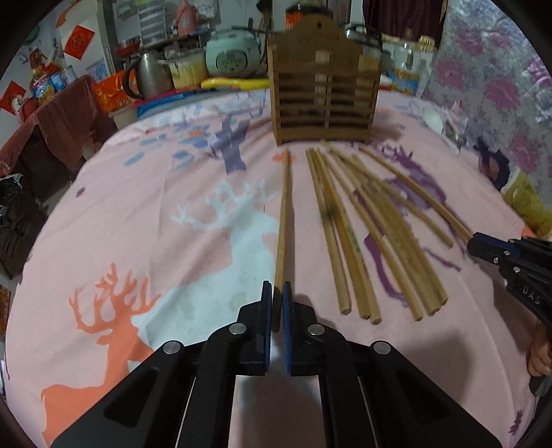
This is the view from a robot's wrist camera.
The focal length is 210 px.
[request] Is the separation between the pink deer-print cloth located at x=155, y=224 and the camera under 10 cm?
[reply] no
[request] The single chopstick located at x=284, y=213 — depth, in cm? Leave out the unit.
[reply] 18.1
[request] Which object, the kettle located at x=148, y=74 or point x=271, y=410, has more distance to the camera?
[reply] kettle located at x=148, y=74
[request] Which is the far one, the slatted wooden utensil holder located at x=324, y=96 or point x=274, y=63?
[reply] slatted wooden utensil holder located at x=324, y=96
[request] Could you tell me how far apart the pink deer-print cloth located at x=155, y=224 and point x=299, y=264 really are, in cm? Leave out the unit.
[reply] 13.6
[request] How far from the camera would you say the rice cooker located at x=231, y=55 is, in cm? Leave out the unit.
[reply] 54.3
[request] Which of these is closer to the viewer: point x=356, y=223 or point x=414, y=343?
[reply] point x=414, y=343
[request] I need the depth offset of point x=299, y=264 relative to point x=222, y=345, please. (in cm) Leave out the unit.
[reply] 8.4
